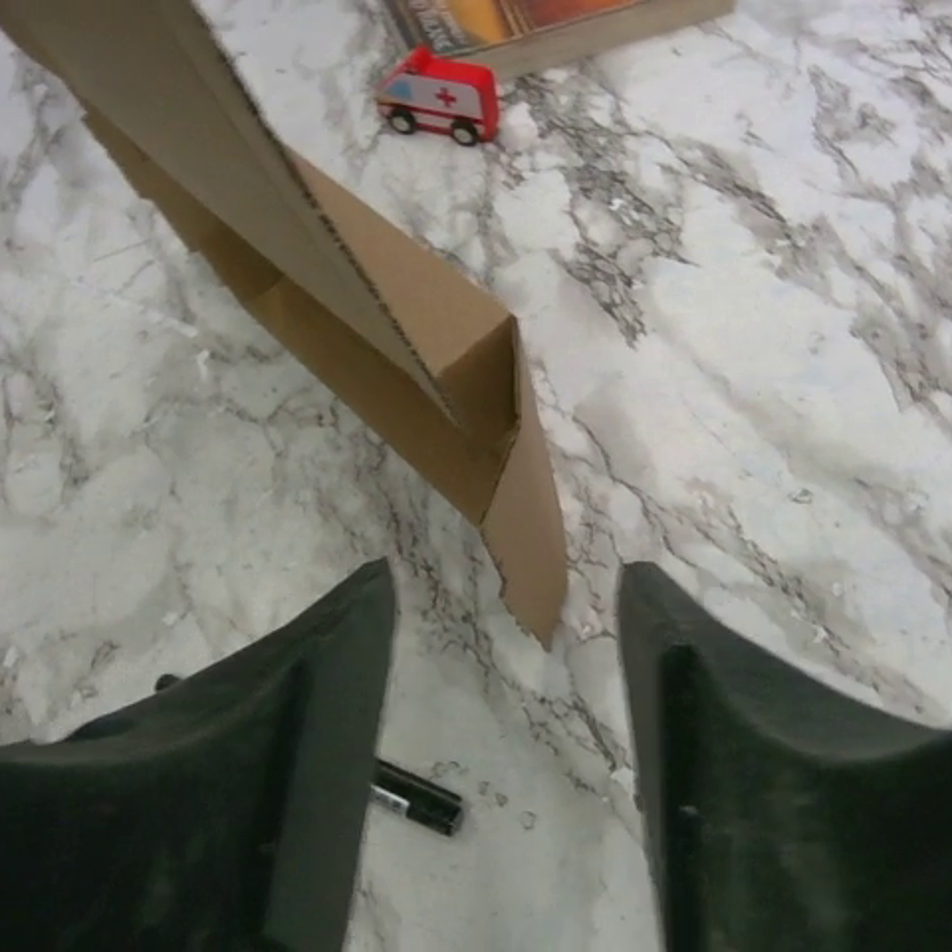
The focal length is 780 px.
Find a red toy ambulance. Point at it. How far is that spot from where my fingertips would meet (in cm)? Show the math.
Where the fingertips would meet: pixel (505, 575), depth ≈ 14.9 cm
Red toy ambulance: pixel (433, 94), depth ≈ 41.5 cm
Ahead = object depth − fingertip depth = 41.5 − 14.9 = 26.6 cm
Right of the fingertips ≈ -5.1 cm
Down from the fingertips ≈ -22.4 cm
Total distance = √(ahead² + right² + down²) = √(26.6² + (-5.1)² + (-22.4)²) = 35.1 cm
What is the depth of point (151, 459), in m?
0.357
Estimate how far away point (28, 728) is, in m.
0.304
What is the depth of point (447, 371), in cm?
20.5
